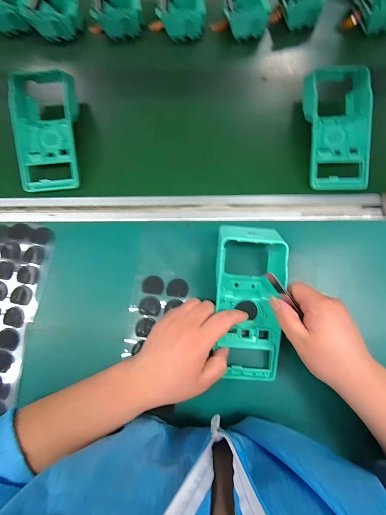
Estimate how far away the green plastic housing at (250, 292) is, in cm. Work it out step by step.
Edge pixels: (254, 227), (247, 380)
Actual size: about 19.5 cm
Size in pixels = sqrt((254 - 247)^2 + (380 - 227)^2) = 153 px
Focal length: about 250 px
Depth = focal length * actual size / size in pixels = 250 * 19.5 / 153 = 31.9 cm
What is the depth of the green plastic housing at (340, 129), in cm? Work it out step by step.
Edge pixels: (337, 65), (337, 190)
Actual size: about 18.3 cm
Size in pixels = 190 - 65 = 125 px
Depth = focal length * actual size / size in pixels = 250 * 18.3 / 125 = 36.6 cm
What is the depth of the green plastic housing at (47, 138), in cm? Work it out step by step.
Edge pixels: (40, 71), (50, 191)
Actual size: about 17.8 cm
Size in pixels = sqrt((50 - 40)^2 + (191 - 71)^2) = 120 px
Depth = focal length * actual size / size in pixels = 250 * 17.8 / 120 = 37.1 cm
